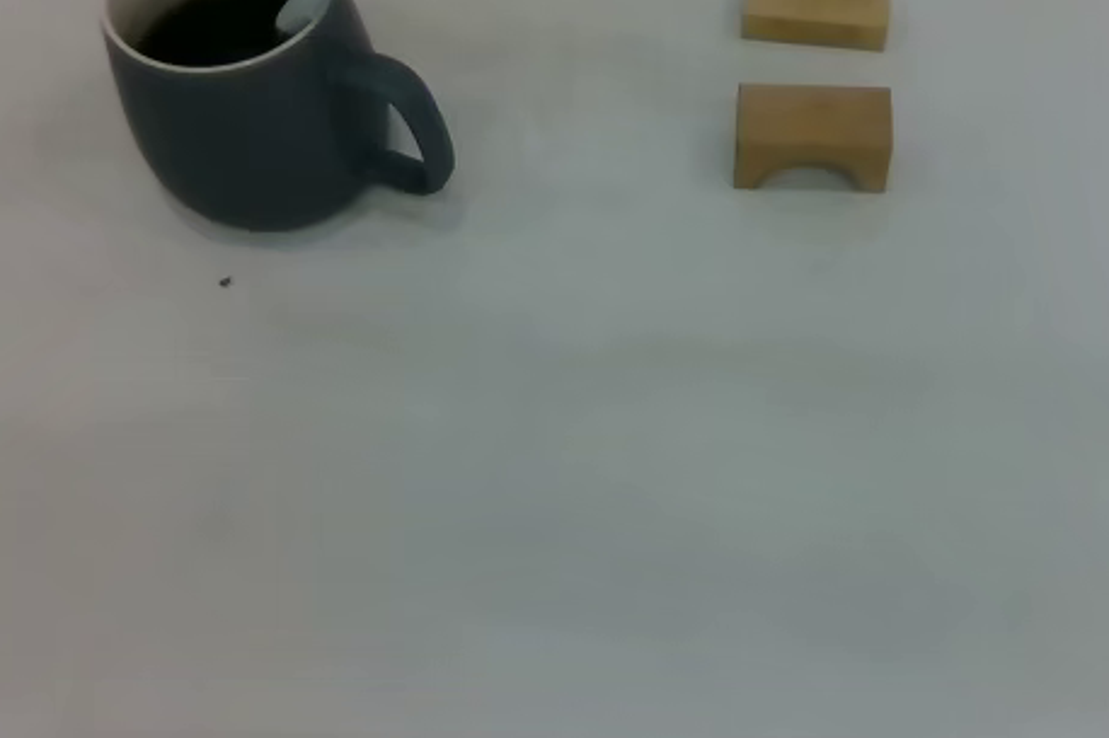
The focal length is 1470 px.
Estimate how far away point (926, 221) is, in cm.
58.2
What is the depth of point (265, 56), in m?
0.499
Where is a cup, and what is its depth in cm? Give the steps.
Location: (243, 127)
Endpoints: (139, 141), (364, 29)
Apparent span = √((364 − 139)² + (141 − 29)²) = 251 px
Real span ≈ 9.1 cm
Depth = focal length × real span / apparent span = 1470 × 9.1 / 251 = 53.3 cm
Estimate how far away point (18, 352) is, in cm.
54.4
